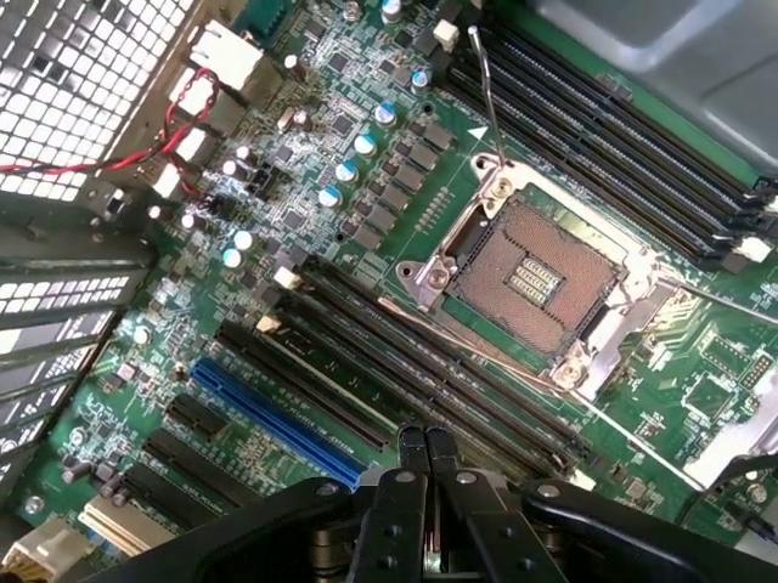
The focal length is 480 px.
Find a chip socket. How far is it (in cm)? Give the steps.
Position in the image: (530, 278)
Opposite edges: (477, 242), (591, 318)
Size in the image = sqrt((591 - 477)^2 + (318 - 242)^2) = 137 px
True size ≈ 5.8 cm
Distance = focal length * true size / size in the image = 480 * 5.8 / 137 = 20.3 cm
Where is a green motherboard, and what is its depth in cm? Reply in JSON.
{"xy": [687, 375], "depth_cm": 20.5}
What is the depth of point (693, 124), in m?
0.20
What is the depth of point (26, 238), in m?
0.15
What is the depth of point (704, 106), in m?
0.19
